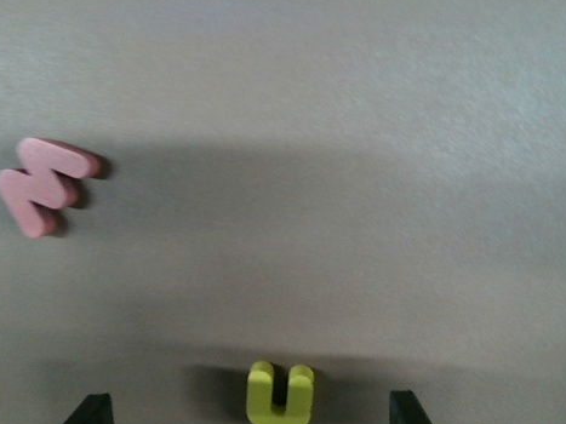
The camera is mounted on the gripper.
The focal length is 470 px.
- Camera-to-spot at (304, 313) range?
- approx. 0.167 meters
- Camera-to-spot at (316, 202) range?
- approx. 0.161 meters
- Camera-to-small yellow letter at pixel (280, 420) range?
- approx. 0.164 meters
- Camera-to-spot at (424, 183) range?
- approx. 0.157 meters
